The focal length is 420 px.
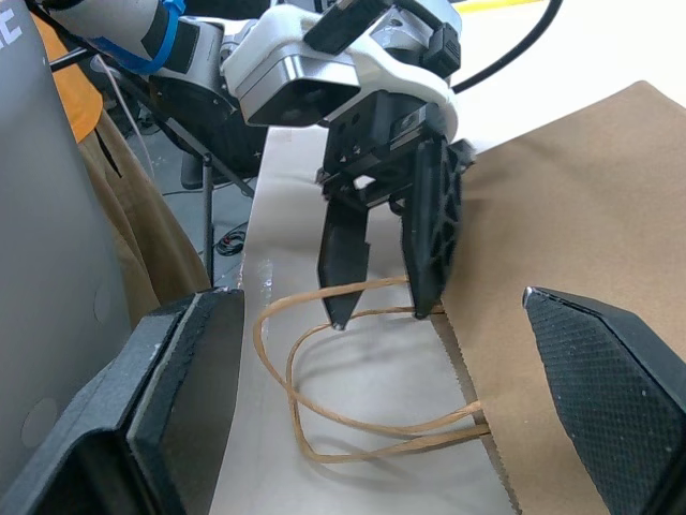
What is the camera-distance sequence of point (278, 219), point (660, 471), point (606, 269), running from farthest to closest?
point (278, 219) → point (606, 269) → point (660, 471)

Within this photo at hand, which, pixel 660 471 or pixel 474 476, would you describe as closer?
pixel 660 471

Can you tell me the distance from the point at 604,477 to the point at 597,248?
0.384ft

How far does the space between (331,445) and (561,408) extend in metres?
0.123

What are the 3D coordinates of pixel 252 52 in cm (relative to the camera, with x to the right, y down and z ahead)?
(-3.5, -8.3, 17.1)

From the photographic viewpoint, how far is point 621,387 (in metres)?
0.067

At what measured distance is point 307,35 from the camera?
16.2 centimetres

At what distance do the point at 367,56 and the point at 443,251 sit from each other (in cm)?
8.9

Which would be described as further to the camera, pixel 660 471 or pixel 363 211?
pixel 363 211

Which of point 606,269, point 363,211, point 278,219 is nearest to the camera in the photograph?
point 606,269

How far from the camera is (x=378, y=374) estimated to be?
0.682ft

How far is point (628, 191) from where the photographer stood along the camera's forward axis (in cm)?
17.2

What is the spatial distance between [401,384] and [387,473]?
0.134 ft

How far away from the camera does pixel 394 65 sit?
18.5cm

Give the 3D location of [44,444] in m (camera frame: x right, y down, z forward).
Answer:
(-0.039, 0.025, 0.056)

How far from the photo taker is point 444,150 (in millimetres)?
176

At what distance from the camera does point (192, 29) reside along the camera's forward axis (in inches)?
10.66

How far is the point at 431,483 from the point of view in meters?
0.168

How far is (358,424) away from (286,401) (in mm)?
38

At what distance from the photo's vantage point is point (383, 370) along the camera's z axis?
209 millimetres

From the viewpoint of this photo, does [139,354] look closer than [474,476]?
Yes

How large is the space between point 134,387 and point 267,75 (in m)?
0.140

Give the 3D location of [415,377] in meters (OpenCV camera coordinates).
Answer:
(0.037, 0.058, 0.203)
